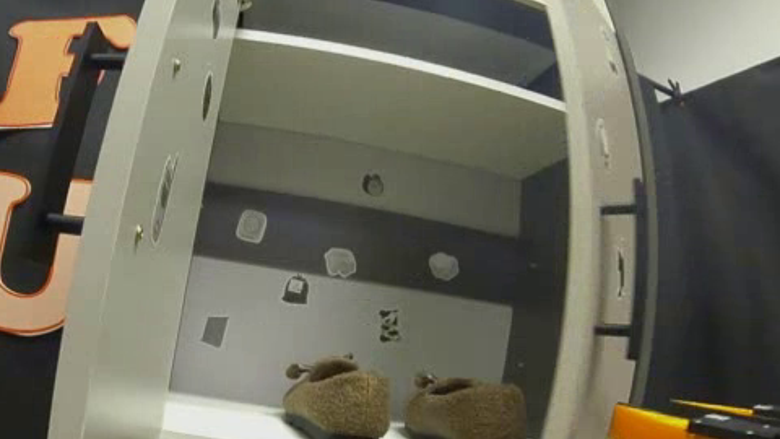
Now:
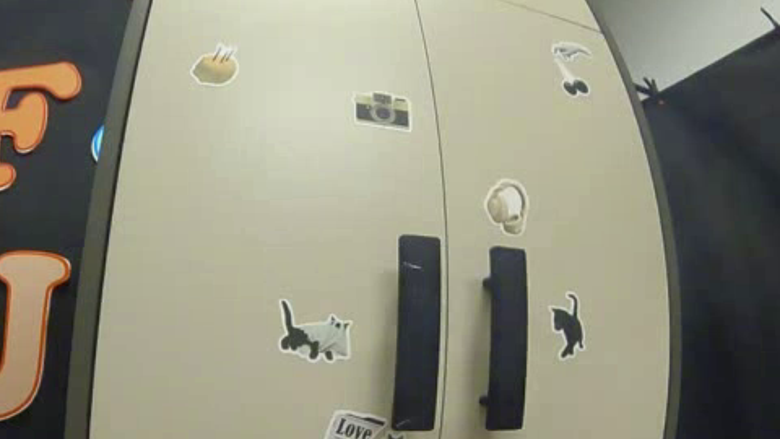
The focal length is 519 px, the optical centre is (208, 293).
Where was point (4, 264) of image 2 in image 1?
[58, 191]
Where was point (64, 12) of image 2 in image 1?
out of view
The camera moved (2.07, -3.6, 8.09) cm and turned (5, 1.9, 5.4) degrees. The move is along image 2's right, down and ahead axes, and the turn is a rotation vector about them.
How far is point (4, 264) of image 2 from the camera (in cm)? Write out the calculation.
Match in image 1: (58, 191)
Lens distortion: too large to triangulate
Estimated depth ≈ 82.1 cm
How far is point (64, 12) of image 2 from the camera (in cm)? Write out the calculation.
Match in image 1: out of view, so can't triangulate
Estimated depth ≈ 89.9 cm
